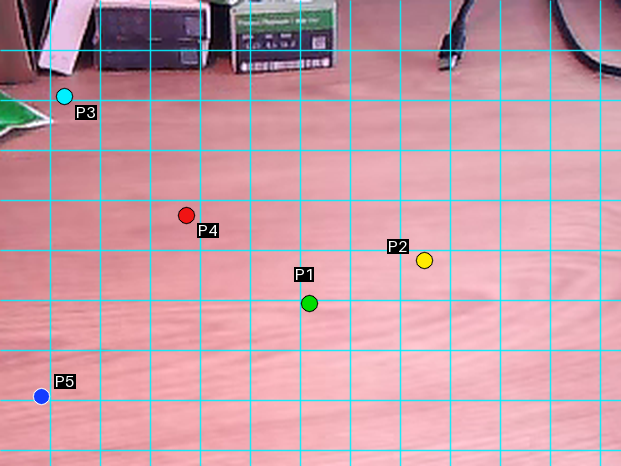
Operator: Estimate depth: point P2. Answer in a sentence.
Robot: The camera is 15.0 in from point P2.
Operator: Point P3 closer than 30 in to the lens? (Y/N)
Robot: Y
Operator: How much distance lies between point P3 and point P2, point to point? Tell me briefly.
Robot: Roughly 8.4 in in a straight line.
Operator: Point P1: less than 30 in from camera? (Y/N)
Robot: Y
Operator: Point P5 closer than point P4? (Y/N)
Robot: Y
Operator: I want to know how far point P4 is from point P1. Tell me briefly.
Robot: 3.0 in
